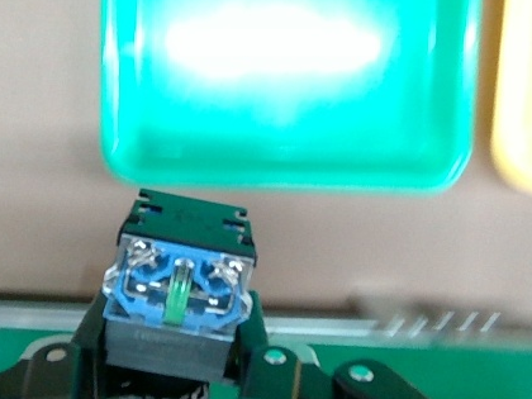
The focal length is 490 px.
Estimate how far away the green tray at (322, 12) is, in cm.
32.6
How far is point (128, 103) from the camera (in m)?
0.349
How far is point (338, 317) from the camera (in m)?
0.359
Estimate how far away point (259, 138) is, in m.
0.355
